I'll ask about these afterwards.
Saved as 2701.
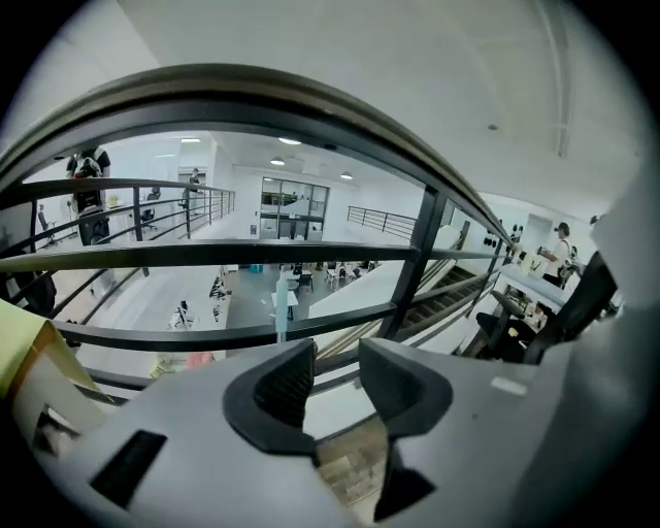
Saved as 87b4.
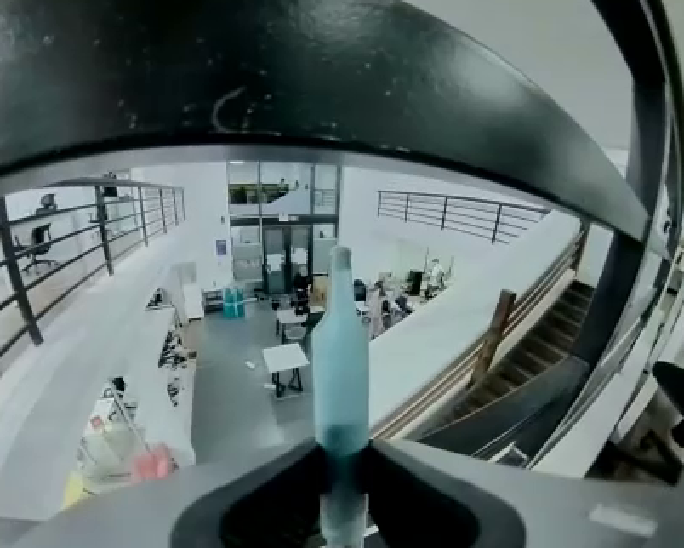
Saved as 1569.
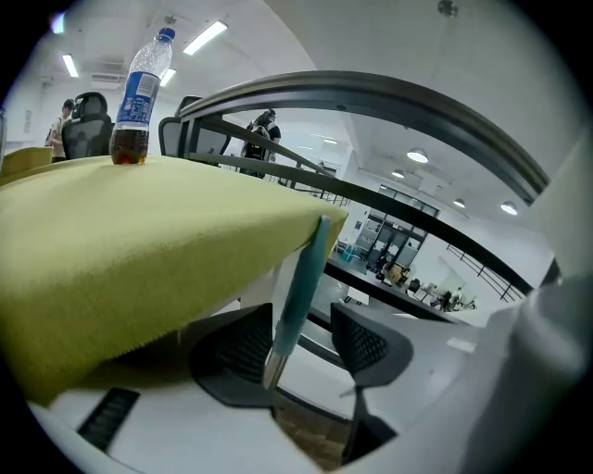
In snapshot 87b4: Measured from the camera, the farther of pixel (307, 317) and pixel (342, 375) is pixel (307, 317).
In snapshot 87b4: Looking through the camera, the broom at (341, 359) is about 9.2cm away.
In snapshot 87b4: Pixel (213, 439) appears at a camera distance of 299.6cm.
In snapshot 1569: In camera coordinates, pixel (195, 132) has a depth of 44.2cm.
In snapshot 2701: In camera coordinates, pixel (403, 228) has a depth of 503.3cm.
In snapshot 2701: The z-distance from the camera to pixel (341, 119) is 16.0cm.
